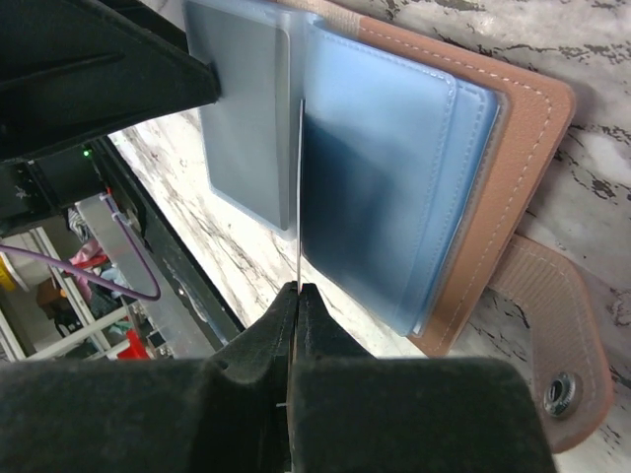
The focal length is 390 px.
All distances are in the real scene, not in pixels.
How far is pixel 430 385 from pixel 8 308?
2608 mm

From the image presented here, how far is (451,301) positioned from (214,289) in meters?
0.296

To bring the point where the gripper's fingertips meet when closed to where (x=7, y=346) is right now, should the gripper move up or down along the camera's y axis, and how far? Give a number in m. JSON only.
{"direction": "down", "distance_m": 0.484}

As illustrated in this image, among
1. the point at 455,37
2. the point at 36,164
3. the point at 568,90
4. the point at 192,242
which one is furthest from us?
the point at 36,164

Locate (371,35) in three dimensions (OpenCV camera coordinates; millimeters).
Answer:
(14, -56, 106)

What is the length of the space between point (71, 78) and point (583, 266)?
0.166 m

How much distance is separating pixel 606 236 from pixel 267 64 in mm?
112

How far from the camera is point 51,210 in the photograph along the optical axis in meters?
0.425

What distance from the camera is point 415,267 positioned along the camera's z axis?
122 millimetres

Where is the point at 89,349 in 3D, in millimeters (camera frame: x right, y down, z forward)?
(-1277, 612, 2128)

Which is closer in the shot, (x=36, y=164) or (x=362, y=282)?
(x=362, y=282)

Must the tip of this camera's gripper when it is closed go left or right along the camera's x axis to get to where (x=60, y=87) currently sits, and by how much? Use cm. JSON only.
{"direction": "left", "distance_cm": 8.2}

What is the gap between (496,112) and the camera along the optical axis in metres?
0.083

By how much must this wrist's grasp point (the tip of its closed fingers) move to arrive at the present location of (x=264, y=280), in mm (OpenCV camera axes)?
(-30, 8, 109)

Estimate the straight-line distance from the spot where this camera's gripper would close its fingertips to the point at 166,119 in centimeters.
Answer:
17.9

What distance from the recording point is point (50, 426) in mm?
30

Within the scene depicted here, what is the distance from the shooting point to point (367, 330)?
18.9 centimetres

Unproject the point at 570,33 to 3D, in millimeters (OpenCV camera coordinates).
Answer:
(51, -42, 77)

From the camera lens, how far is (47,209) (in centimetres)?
42.2

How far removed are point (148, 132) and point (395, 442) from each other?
319 millimetres

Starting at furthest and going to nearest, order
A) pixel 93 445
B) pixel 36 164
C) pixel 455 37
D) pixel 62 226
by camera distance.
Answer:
pixel 62 226 → pixel 36 164 → pixel 455 37 → pixel 93 445

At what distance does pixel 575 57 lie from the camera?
78 millimetres

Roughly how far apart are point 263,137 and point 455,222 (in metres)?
0.084

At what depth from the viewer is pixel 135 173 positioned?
0.386 m

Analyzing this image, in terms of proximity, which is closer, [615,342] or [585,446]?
[615,342]

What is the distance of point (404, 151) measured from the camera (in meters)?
0.105
